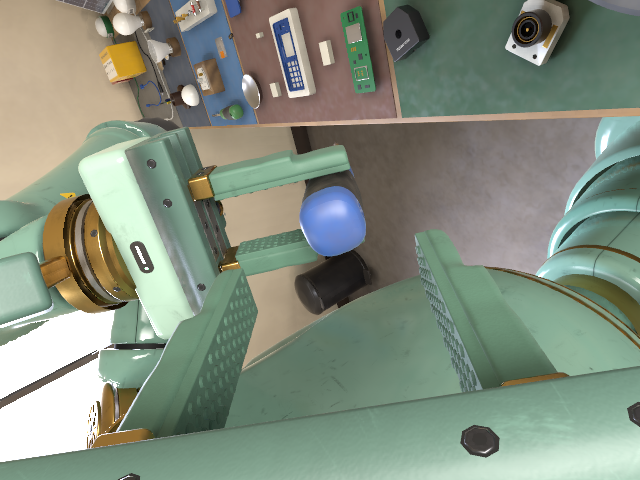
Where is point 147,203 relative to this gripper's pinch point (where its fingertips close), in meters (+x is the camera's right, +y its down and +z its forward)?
(-0.092, -0.031, 0.059)

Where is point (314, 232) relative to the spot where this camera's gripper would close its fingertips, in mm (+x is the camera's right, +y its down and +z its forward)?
(-7, -16, 42)

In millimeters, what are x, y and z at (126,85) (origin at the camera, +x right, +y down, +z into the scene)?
(-819, -654, 1763)

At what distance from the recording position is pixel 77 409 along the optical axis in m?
1.909

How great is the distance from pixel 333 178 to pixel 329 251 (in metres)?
0.040

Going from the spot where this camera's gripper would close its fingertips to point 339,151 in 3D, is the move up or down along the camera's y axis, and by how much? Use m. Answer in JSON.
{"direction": "up", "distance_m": 0.059}

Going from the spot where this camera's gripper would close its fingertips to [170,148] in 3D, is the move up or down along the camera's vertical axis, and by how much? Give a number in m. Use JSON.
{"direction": "up", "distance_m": 0.058}

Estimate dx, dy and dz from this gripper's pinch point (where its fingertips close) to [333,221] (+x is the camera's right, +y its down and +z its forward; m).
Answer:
(0.002, -0.021, 0.039)

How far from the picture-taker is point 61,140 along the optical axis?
5.487 feet

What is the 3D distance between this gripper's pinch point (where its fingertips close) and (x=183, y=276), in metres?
0.110

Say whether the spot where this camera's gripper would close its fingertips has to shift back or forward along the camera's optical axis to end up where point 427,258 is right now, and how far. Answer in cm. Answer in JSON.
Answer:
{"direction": "back", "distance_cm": 2.6}

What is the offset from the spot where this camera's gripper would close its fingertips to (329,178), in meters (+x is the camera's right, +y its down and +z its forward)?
(0.000, -0.044, 0.064)

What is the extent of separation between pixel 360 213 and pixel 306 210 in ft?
0.084

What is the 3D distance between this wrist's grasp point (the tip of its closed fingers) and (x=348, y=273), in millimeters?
2175

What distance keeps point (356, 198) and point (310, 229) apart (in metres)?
0.028

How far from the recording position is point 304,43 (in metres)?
0.692

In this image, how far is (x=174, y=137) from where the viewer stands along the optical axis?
0.219m

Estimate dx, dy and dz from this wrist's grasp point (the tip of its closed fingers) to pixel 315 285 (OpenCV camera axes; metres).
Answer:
(-0.029, 0.231, 2.070)

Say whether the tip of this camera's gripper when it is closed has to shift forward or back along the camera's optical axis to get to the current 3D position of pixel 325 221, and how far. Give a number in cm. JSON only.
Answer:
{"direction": "forward", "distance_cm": 4.0}

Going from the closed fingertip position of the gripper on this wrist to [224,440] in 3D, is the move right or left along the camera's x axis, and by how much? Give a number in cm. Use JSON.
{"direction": "left", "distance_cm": 1.9}
